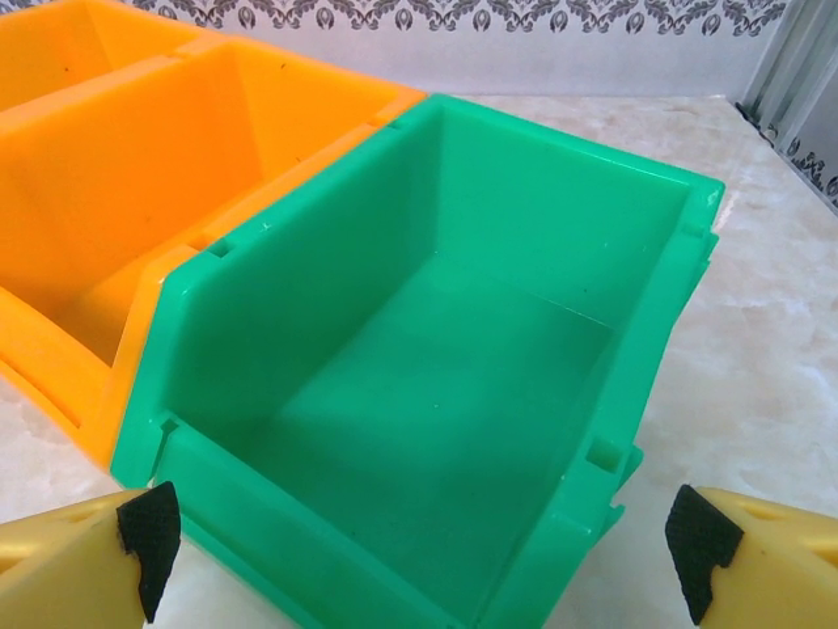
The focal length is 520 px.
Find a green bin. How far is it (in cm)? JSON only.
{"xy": [394, 380], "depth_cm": 21.3}
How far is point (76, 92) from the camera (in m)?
0.213
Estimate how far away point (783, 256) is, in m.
0.274
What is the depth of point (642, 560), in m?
0.167
